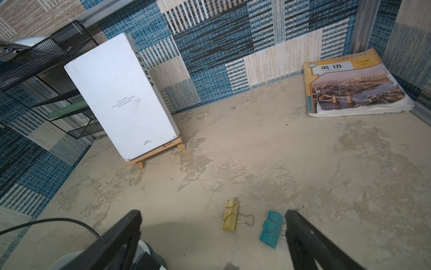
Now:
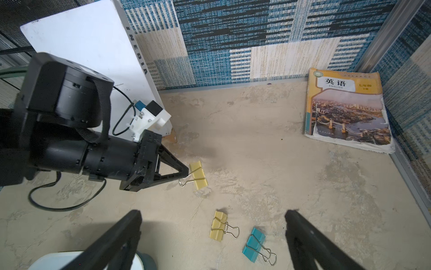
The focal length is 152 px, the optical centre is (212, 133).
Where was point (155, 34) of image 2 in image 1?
[162, 65]
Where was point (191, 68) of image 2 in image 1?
[195, 87]
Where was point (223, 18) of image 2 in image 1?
[214, 38]
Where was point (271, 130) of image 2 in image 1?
[275, 120]
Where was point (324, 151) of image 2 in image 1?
[334, 125]
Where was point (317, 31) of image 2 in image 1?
[297, 29]
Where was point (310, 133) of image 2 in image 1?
[314, 112]
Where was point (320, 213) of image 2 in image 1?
[343, 184]
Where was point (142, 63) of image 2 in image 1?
[149, 78]
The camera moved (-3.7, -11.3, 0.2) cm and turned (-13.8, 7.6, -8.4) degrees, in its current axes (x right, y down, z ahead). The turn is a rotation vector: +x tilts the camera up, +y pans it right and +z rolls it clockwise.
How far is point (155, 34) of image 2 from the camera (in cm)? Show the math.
In image 1: (162, 65)
Lens distortion: small, but non-square pixels can throw off triangulation
Depth by eye ≈ 47.7 cm
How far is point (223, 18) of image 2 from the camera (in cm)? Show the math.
In image 1: (214, 38)
Lens distortion: small, but non-square pixels can throw off triangulation
Depth by eye ≈ 43.0 cm
